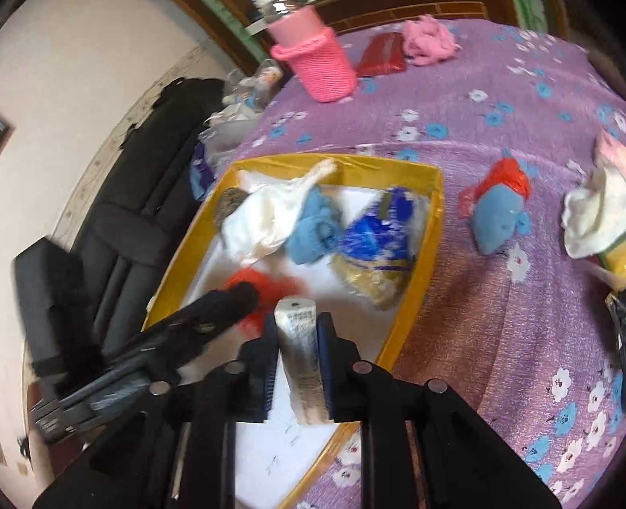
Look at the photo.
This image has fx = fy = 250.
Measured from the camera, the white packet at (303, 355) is 11 centimeters away.
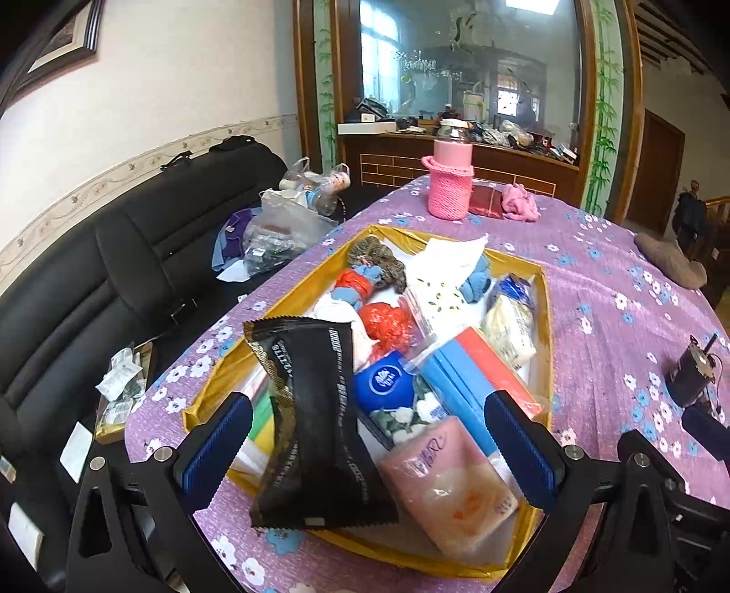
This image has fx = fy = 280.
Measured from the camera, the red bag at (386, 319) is 25 centimeters away.
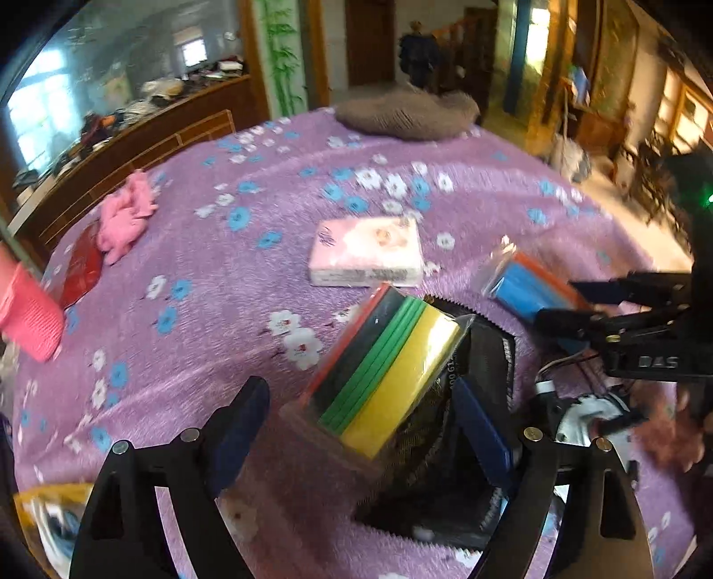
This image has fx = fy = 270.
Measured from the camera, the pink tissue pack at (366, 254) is 17 centimeters away.
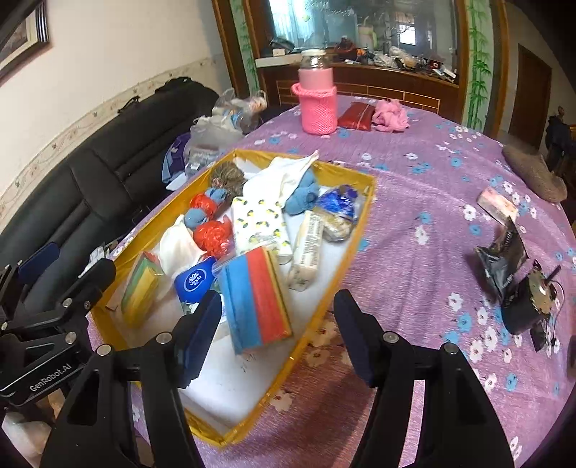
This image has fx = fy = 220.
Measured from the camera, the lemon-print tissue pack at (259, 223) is 22 centimeters away.
